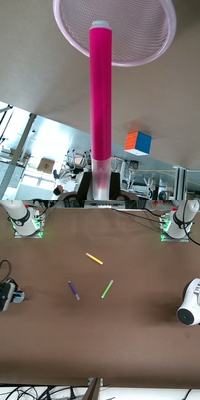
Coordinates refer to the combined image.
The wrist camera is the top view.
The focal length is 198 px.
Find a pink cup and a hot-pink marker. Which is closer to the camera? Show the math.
Pink cup: at (152, 41), depth ~ 18.0 cm
Hot-pink marker: at (101, 97), depth ~ 12.7 cm
Comparison: 12.7 < 18.0
Closer: hot-pink marker
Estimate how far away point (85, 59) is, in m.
0.339
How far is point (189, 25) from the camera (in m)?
0.234
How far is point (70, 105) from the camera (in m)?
0.552
